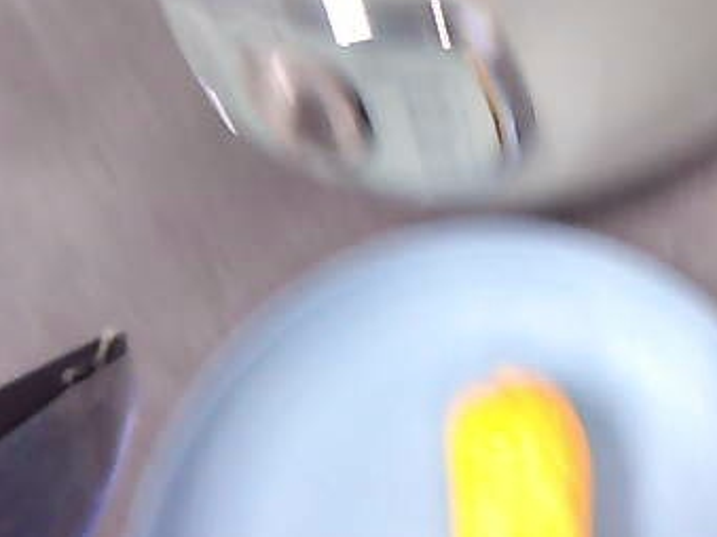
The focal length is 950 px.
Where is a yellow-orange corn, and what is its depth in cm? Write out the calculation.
Position in the image: (519, 447)
Edges: (453, 532), (590, 526)
Size in pixels = sqrt((590 - 453)^2 + (532 - 526)^2) = 137 px
True size: about 3.7 cm
Depth = focal length * true size / size in pixels = 950 * 3.7 / 137 = 25.7 cm
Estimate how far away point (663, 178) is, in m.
0.346
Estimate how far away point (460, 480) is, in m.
0.260
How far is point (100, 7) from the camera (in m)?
0.459
